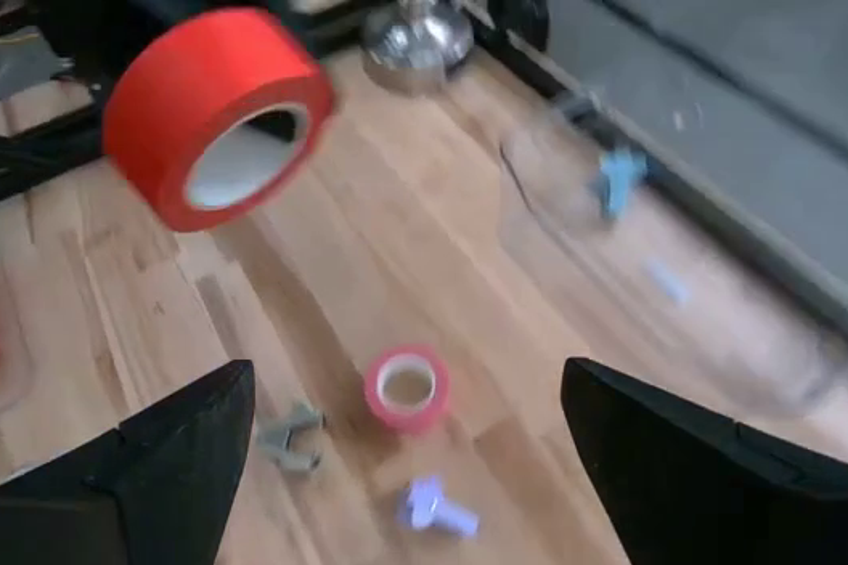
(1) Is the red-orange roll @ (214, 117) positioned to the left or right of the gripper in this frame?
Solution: I'm going with left.
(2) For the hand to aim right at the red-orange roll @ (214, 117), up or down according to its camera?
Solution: Shift up, then it points at the red-orange roll @ (214, 117).
